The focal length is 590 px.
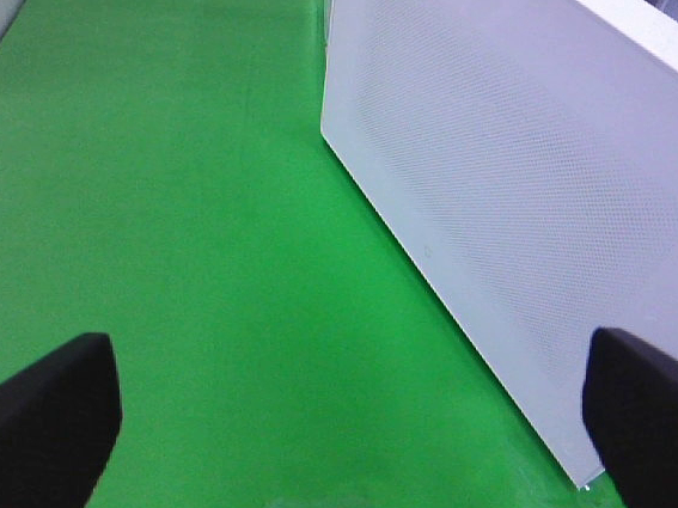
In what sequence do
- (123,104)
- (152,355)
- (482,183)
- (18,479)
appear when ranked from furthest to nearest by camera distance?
(123,104)
(152,355)
(482,183)
(18,479)

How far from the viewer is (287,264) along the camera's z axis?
447 millimetres

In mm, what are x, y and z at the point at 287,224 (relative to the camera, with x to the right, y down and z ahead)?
(-41, -24, 473)

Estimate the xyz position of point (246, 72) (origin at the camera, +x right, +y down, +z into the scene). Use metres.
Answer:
(-0.094, -0.187, 0.600)

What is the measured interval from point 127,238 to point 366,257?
18.3 centimetres

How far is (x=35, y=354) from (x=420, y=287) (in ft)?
0.861

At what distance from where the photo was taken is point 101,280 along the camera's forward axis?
0.431 meters

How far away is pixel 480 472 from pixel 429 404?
1.92 inches

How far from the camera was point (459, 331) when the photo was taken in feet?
1.368

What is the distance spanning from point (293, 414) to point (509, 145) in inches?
8.22

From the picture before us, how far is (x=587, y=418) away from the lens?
0.400ft

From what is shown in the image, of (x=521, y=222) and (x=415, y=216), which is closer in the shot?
(x=521, y=222)

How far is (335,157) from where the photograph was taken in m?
0.526

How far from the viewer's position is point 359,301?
0.429m

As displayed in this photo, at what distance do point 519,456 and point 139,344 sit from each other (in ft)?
0.824

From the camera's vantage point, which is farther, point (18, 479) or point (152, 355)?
point (152, 355)

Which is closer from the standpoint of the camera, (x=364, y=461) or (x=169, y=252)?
(x=364, y=461)

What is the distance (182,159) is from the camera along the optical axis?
514 mm

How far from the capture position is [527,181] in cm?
28.0

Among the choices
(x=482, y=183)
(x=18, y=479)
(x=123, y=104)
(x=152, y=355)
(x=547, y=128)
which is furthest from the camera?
(x=123, y=104)

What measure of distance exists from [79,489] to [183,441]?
0.873 feet

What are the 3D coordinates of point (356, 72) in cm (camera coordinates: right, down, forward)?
(1.3, -12.8, 41.1)

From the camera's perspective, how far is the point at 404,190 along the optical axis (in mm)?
402
